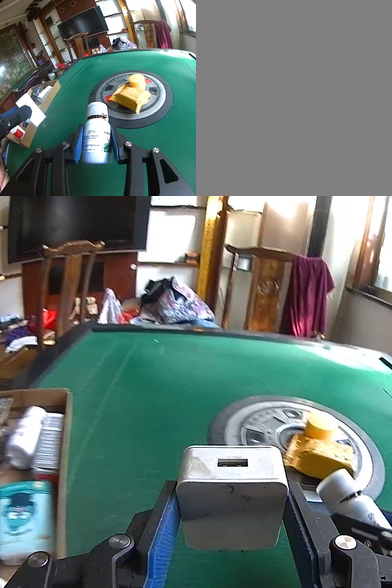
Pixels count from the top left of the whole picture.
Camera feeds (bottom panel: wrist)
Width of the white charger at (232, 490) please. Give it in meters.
Somewhere near 0.043 metres.
